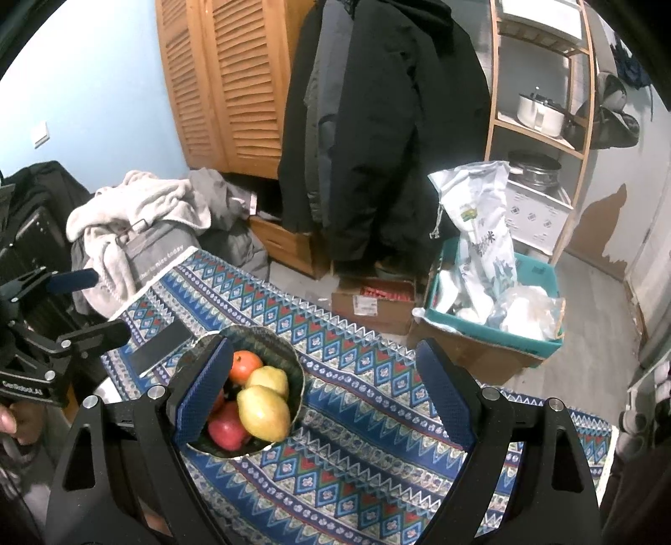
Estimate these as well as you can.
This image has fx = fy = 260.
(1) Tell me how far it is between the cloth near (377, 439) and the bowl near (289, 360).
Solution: 0.200 m or so.
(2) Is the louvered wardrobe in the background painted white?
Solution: No, the louvered wardrobe is an orange-brown wood colour.
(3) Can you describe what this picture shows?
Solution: A black gripper reaches over a table with a patterned cloth and a bowl of fruit, in a cluttered room with hanging jackets, a wooden wardrobe, a shelf and piled clothes.
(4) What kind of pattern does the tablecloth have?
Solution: It has rows of geometric shapes such as diamonds and zigzags, mostly in blue and white.
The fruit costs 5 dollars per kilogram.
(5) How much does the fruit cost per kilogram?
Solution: 5 dollars
